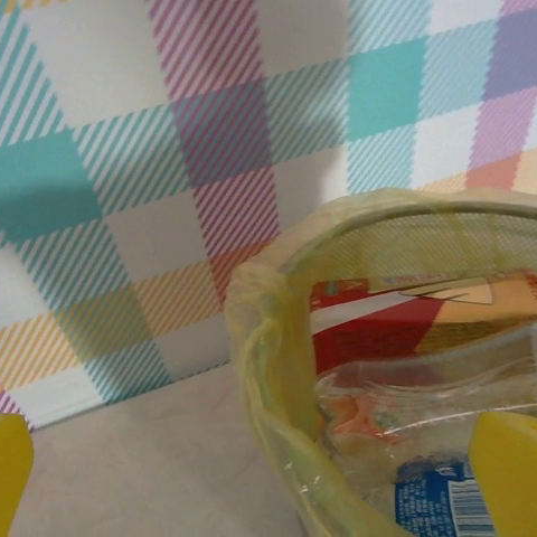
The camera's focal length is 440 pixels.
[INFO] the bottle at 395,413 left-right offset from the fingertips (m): 0.077 right
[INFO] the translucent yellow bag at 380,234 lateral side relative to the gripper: right
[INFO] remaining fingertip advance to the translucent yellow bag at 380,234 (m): 0.233
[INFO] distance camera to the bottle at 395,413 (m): 0.227
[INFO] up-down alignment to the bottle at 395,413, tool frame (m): 0.094 down
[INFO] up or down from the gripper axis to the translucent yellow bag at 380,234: down
